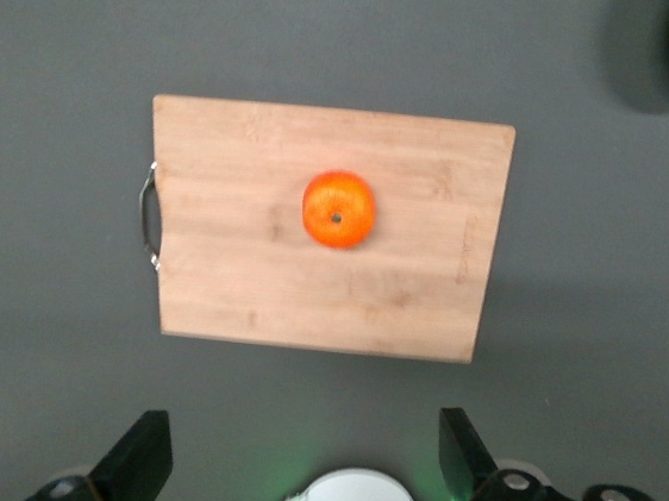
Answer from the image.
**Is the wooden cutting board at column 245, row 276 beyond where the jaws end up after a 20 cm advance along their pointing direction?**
yes

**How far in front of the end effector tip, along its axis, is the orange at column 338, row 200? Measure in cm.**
23.0

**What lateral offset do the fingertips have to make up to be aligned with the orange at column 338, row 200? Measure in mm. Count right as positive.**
12

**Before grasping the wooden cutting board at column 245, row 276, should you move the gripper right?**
no

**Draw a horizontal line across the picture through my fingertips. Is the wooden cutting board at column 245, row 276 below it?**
no

